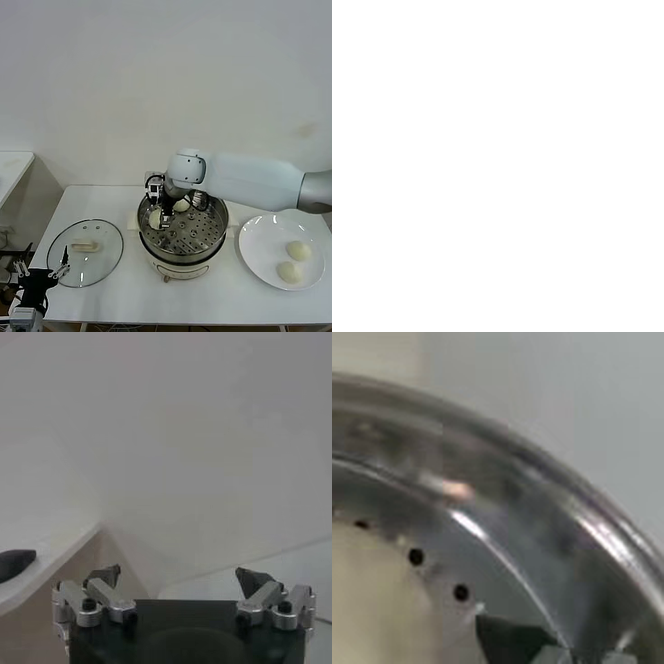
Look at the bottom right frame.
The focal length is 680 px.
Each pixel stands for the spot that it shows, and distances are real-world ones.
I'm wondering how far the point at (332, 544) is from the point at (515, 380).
24.4 cm.

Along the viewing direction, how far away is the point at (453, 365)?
44.7 cm.

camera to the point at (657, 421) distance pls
51.5 cm.

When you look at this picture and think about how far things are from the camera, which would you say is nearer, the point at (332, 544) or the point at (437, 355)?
The point at (332, 544).

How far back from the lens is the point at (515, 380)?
46.7 cm.

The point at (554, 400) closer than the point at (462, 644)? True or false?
False.

